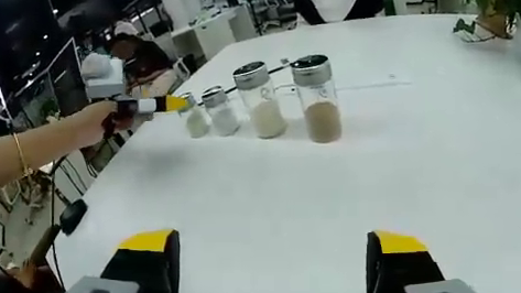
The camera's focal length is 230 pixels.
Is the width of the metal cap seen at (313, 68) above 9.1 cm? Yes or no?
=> no
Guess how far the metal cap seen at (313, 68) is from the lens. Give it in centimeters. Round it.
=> It's about 29 cm away.
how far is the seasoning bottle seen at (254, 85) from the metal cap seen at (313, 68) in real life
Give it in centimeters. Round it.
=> Roughly 10 cm.
